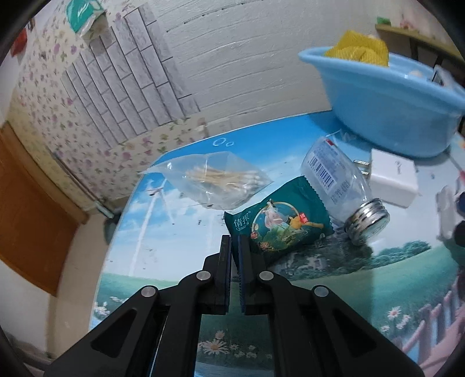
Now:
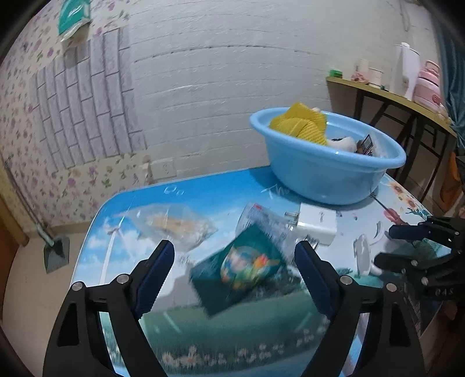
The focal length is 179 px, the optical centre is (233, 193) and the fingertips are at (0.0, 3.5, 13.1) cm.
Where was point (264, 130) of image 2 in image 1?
[319, 60]
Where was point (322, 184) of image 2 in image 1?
[393, 126]
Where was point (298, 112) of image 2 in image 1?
[351, 40]
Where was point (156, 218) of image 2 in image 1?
[193, 170]
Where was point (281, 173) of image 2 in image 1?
[345, 115]
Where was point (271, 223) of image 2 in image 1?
[336, 165]
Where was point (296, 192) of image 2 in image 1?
[364, 137]
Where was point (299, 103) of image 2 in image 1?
[351, 31]
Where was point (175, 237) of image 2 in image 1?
[217, 192]
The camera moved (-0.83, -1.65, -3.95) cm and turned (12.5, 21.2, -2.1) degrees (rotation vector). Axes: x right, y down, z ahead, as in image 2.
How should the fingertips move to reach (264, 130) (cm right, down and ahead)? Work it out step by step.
Match in image 1: (319, 60)
Lens distortion: too large to triangulate
Depth by eye ≈ 19.2 cm
Right of the camera ≈ 3.5 cm
Down from the camera ≈ -7.1 cm
From the fingertips = (right, down, depth) - fingertips = (3.5, -7.1, 19.2) - (0.0, 3.5, 13.1) = (3.5, -10.6, 6.1) cm
Would closing now pinch that exact spot? no
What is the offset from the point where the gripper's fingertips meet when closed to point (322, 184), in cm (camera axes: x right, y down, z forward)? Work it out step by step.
Match in image 1: (393, 126)
Lens distortion: too large to triangulate
Depth by eye ≈ 19.3 cm
Right of the camera ≈ 10.5 cm
Down from the camera ≈ -1.1 cm
From the fingertips = (right, down, depth) - fingertips = (10.5, -1.1, 19.3) - (0.0, 3.5, 13.1) = (10.5, -4.6, 6.2) cm
Would closing now pinch that exact spot? no
